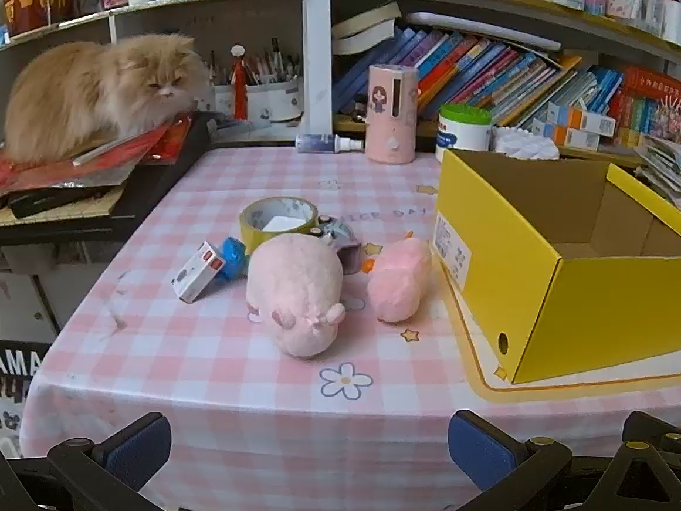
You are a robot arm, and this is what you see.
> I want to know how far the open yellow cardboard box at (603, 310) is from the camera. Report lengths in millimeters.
281 millimeters.
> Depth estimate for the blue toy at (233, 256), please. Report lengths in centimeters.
40.8 centimeters.
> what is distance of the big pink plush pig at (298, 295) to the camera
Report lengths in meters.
0.318 meters.
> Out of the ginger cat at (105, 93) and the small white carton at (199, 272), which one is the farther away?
The ginger cat.
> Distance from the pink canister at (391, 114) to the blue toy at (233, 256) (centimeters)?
41.1 centimeters.
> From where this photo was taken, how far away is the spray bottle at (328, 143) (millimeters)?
731 millimeters.
